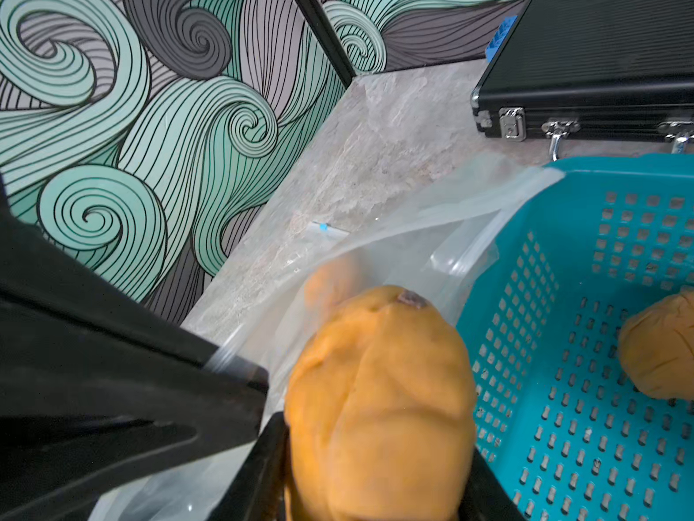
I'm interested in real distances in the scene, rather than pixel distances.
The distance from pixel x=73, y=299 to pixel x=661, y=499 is thirty-one centimetres.
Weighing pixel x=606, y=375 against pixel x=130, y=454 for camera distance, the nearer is pixel x=130, y=454.
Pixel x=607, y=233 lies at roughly twenty-two centimetres from the camera.
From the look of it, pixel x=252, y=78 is sixty-one centimetres from the camera.
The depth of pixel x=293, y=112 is sixty-eight centimetres.
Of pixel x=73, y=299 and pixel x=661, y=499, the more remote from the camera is pixel x=661, y=499.
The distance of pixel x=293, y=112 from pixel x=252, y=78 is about ten centimetres.
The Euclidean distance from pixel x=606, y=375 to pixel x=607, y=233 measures ten centimetres.
